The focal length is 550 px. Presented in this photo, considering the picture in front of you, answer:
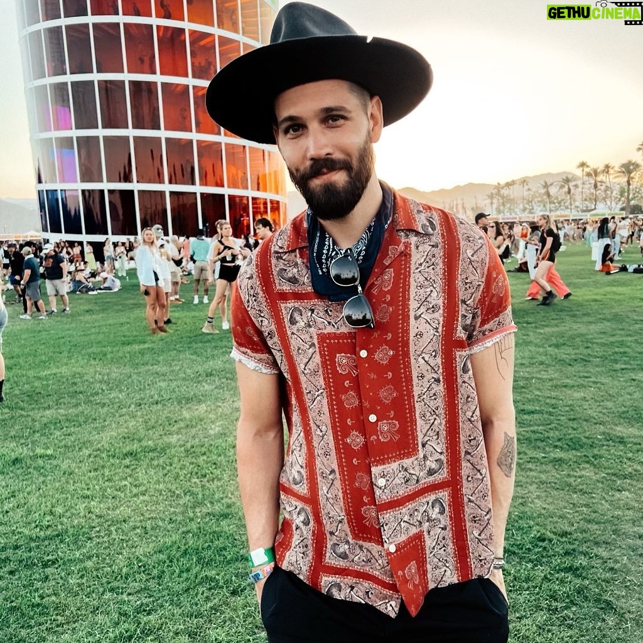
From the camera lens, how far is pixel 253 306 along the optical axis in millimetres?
1575

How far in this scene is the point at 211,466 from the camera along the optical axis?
4766mm

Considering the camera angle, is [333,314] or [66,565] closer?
[333,314]

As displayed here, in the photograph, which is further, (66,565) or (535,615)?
(66,565)

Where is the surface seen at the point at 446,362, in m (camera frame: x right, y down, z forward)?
(0.33, 0.11, 1.46)

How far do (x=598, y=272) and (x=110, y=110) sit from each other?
105 feet

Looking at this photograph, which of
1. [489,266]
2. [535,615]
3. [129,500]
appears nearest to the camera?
[489,266]

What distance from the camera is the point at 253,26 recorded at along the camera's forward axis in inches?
1662

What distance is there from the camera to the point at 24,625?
299cm

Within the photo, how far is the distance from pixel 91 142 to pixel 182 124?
604cm

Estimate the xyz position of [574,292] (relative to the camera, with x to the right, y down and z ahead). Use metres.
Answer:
(6.28, -0.73, 13.66)

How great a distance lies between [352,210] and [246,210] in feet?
134

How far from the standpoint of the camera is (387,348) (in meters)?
1.44

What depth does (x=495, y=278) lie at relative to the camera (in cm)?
148

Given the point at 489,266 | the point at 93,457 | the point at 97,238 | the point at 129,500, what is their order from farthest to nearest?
1. the point at 97,238
2. the point at 93,457
3. the point at 129,500
4. the point at 489,266

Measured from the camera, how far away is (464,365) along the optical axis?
1.47m

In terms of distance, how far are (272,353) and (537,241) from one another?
48.6ft

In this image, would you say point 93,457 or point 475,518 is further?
point 93,457

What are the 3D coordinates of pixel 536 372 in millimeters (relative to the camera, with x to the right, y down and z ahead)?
(2719, 647, 6945)

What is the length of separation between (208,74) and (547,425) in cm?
3994

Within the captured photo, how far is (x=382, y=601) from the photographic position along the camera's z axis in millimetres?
1396

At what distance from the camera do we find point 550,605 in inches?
115

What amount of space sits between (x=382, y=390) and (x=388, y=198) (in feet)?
1.86
